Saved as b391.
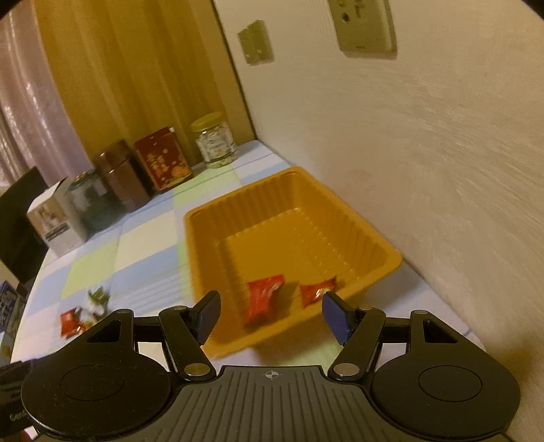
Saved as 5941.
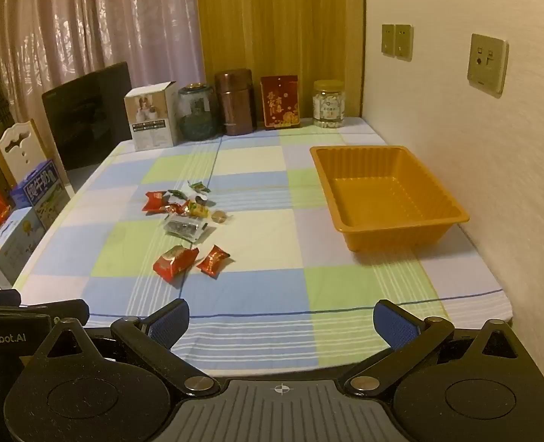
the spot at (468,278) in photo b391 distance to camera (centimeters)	19.8
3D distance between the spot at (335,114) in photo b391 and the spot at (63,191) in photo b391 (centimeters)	72.4
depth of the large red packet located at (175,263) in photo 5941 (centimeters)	38.7
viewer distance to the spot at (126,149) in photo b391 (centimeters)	58.2
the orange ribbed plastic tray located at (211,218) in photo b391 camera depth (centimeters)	41.8
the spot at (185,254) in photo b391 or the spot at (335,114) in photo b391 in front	spot at (335,114) in photo b391
